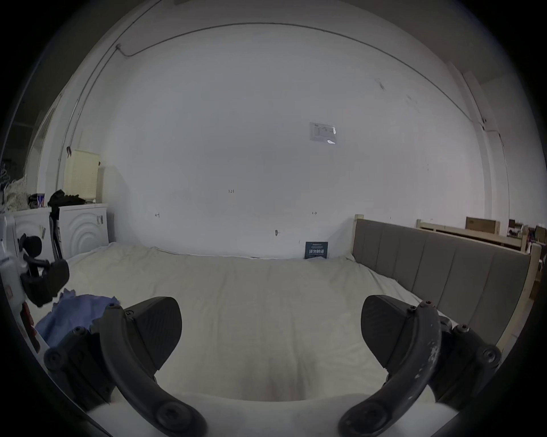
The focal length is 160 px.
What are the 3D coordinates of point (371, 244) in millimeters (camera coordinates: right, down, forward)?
(596, 157, 859)

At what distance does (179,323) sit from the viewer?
2.90 inches

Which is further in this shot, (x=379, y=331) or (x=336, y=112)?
(x=336, y=112)

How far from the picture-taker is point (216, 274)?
771mm

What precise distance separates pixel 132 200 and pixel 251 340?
4.926 feet

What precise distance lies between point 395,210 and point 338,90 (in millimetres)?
1218

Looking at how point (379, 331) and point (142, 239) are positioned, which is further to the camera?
point (142, 239)

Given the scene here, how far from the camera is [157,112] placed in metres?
1.023

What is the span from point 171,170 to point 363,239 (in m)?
1.505

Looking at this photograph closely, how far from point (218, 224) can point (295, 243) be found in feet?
1.928

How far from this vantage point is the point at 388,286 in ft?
1.871

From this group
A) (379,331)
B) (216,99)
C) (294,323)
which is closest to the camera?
(379,331)

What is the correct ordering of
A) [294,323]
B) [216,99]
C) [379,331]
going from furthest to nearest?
[216,99] > [294,323] > [379,331]

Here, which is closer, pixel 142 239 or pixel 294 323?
pixel 294 323

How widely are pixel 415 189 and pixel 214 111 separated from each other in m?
1.981

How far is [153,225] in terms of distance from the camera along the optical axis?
1.115 m

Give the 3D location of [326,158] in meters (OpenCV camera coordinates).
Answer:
(0.406, -0.459, 1.139)

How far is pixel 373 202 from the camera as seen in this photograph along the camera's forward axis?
118.3 cm

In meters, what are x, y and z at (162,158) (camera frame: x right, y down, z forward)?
(-0.921, -0.501, 1.074)

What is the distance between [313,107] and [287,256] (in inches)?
47.74

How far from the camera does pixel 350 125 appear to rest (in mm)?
1121

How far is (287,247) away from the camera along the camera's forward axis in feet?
3.859

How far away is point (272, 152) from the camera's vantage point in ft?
3.666
